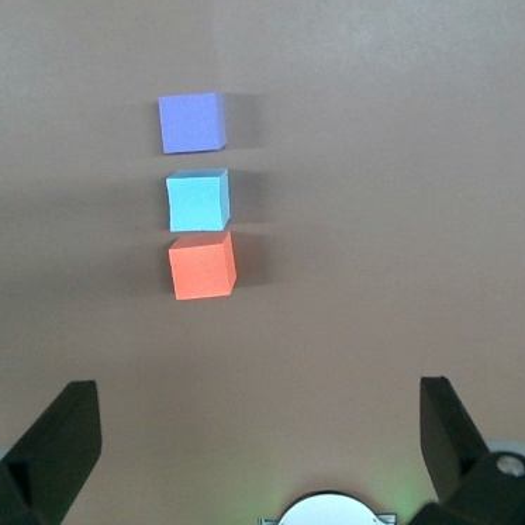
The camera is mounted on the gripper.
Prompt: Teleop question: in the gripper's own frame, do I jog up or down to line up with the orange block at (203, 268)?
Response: Down

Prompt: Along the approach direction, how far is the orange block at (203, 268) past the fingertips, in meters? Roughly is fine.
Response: 0.43 m

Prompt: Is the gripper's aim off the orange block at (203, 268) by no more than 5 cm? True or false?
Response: False

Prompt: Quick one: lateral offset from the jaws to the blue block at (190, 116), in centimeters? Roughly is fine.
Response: Left: 10 cm

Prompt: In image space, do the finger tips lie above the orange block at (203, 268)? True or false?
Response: False

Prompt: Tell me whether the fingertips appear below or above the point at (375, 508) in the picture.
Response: Above

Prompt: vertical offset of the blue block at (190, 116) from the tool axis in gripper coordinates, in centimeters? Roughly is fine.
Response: Up: 9 cm

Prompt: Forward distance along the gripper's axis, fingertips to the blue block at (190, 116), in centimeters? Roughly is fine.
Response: 42 cm

